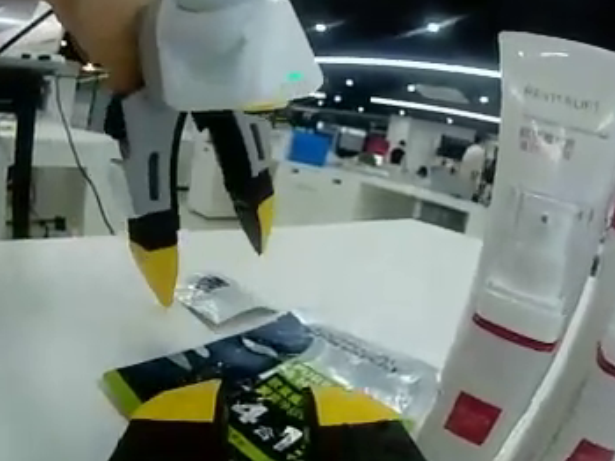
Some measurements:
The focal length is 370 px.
Query: what's the gap in depth from the surface at (255,234) to the surface at (53,50)
Result: 2.6 inches.
Query: Pick the farther one: the surface at (529,379) or the surface at (122,74).
Result: The surface at (122,74).
Query: Determine whether the surface at (44,254) is located at a distance greater than 8.5 inches from the camera.
Result: Yes.
Query: Please tell me the depth of the surface at (94,421) as seen from the camera.
Result: 5.1 inches.
Query: What's the depth of the surface at (368,382) in this frame?
Result: 8.4 inches.
Query: Distance from the surface at (529,379) to the surface at (44,254)?
Result: 14.0 inches.
